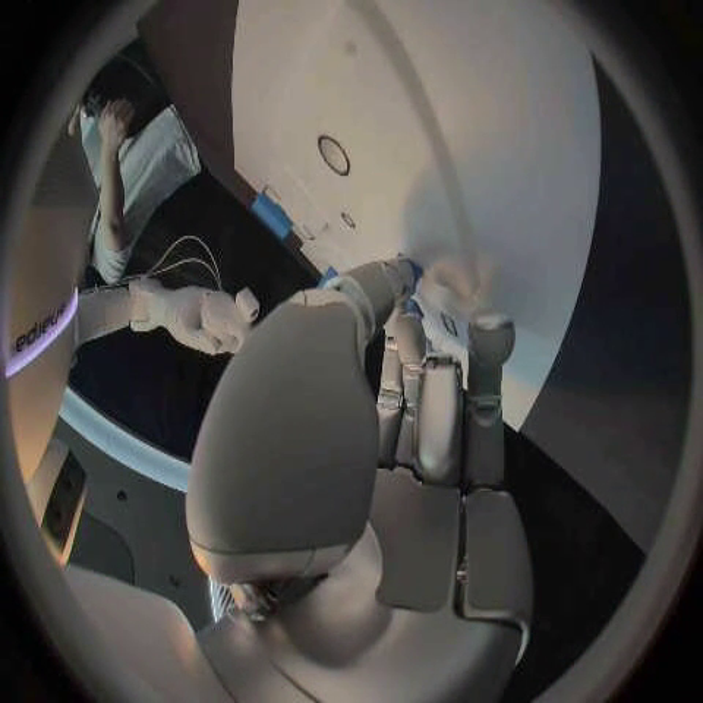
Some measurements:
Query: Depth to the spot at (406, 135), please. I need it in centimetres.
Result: around 5.4cm
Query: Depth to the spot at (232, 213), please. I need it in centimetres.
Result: around 48.8cm
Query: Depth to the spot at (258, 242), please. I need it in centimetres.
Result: around 55.3cm
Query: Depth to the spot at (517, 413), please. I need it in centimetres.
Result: around 15.8cm
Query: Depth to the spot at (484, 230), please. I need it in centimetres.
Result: around 6.6cm
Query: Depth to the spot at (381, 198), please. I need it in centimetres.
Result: around 9.3cm
